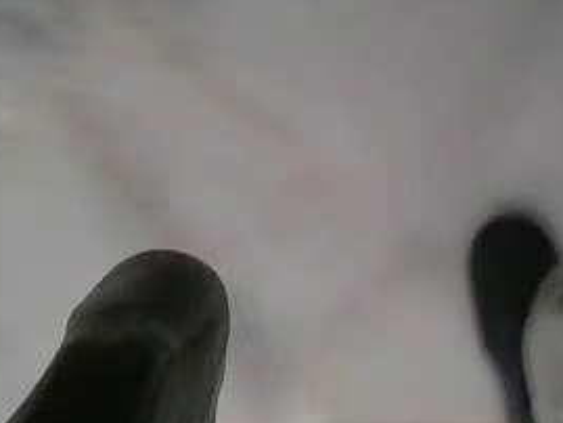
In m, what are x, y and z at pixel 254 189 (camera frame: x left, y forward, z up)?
(0.018, 0.629, 0.015)

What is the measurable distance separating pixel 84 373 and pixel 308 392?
56.8 cm

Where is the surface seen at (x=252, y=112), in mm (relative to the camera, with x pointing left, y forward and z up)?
(20, 626, 71)

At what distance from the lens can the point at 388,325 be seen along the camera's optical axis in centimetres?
61.3

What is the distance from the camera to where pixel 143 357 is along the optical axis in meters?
0.077

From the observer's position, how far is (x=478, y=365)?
602 mm

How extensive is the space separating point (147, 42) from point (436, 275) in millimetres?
267

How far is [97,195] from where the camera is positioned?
0.654 metres

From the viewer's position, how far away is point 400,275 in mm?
610

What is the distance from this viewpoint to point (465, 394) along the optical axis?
60.3 centimetres

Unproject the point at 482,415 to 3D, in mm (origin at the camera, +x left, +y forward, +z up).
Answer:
(-144, 601, -147)

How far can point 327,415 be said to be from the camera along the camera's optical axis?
0.627 meters

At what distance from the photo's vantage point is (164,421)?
0.073 m

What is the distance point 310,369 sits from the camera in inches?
24.72
